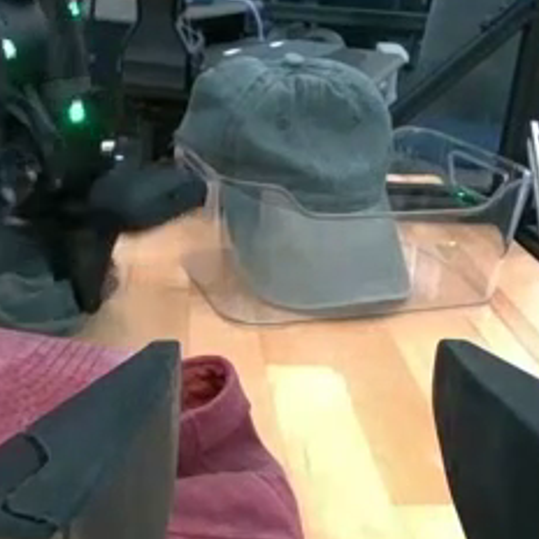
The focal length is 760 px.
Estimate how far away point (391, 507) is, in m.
0.363
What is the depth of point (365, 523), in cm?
35.1
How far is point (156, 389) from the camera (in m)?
0.085
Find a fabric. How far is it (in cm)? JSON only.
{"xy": [289, 131], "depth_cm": 55.4}
